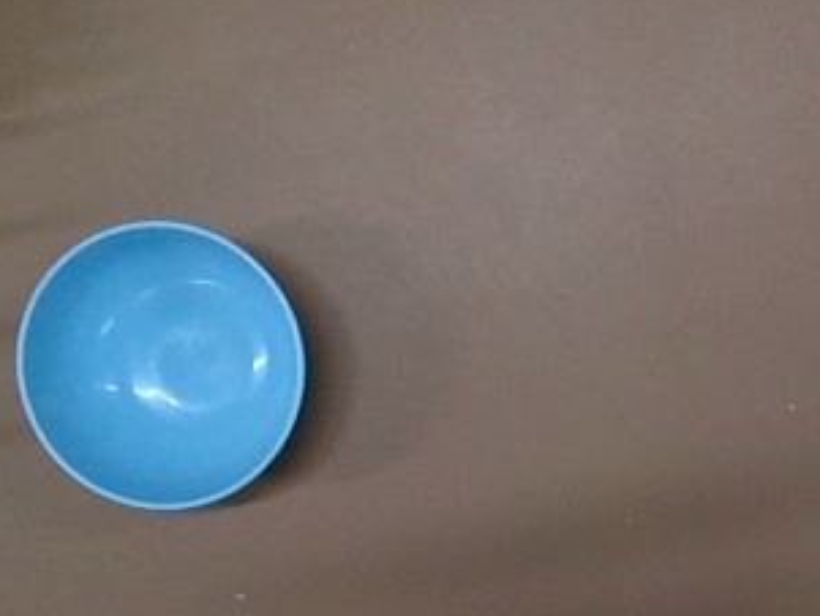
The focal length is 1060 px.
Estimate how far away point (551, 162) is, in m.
0.529
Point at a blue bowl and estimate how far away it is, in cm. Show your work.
Location: (162, 350)
Edges: (58, 263), (262, 467)
Size in pixels = √((262 - 58)² + (467 - 263)²) = 288 px
Actual size ≈ 13.2 cm
Distance from the camera = focal length · actual size / size in pixels = 1060 · 13.2 / 288 = 48.6 cm
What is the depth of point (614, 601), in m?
0.544
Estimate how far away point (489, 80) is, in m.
0.526
